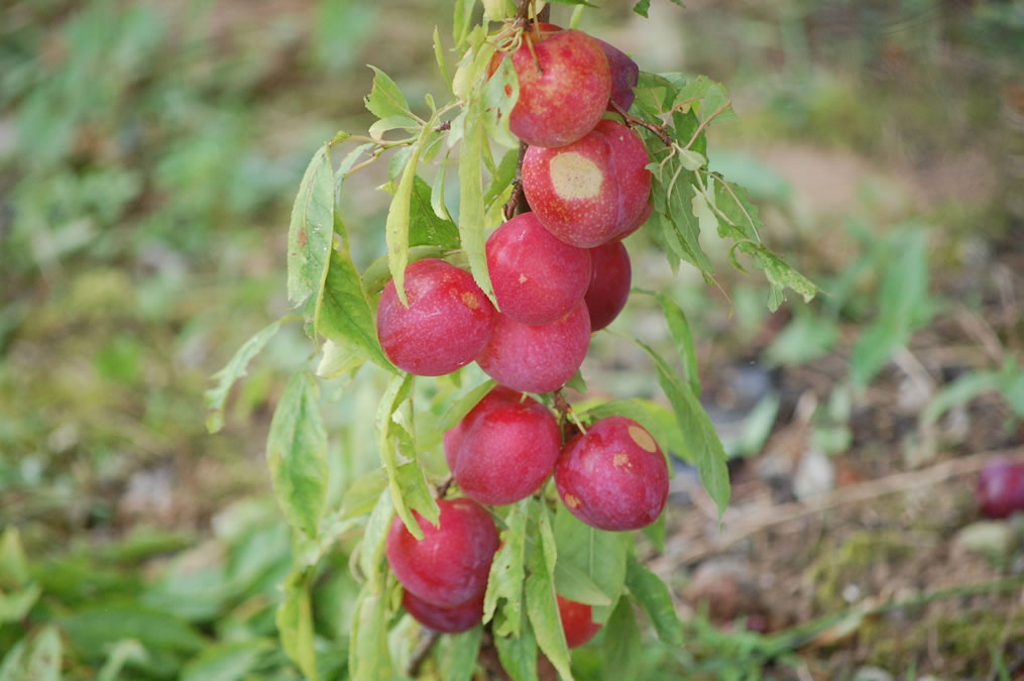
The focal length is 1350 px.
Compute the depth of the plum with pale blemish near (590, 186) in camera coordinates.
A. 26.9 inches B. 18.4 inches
B
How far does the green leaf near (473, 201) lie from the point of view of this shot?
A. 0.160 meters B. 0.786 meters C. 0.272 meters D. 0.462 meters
D
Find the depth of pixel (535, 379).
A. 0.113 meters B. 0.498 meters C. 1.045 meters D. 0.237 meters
B
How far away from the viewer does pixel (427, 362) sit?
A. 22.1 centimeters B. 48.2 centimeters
B
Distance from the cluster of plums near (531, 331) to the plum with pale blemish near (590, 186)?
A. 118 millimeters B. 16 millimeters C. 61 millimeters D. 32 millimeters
C
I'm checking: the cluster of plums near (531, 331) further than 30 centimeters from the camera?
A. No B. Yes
B
